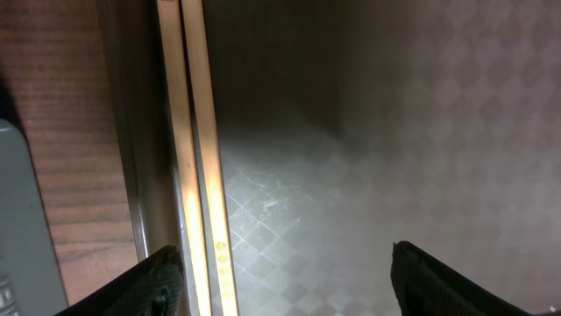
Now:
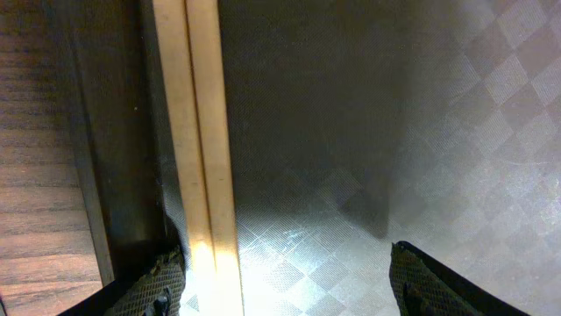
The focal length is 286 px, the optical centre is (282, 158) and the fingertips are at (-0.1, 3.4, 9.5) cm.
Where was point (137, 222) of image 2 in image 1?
[155, 195]
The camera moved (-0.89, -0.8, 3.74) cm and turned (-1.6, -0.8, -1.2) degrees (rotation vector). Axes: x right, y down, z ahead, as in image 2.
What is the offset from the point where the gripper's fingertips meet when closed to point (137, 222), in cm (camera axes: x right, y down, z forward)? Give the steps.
In image 1: (155, 195)
Lens distortion: small
Corrected for the turn = (155, 195) rotated by (1.6, 0.8, 1.2) degrees = (159, 184)
Disparity in y = 184 - 222 = -38 px
Pixels from centre = 184 - 158 = 26 px
Depth = (focal length · move down - pixels from centre · move ahead) / disparity = (286 · (-0.8) - 26 · 3.74) / (-38) = (-228.8 - 97.24) / (-38) = -326.04 / (-38) = 8.6 cm
Right of the camera = (x - centre x) · depth / focal length = (137 - 282) · 8.6 / 286 = -4.4 cm
Down from the camera = (y - centre y) · depth / focal length = (222 - 158) · 8.6 / 286 = 1.9 cm
Offset = (right, down, depth) - fingertips = (-4.4, 1.9, 8.6) - (-0.1, 3.4, 9.5) = (-4.3, -1.5, -0.9) cm
Would the fingertips close on that exact spot? maybe
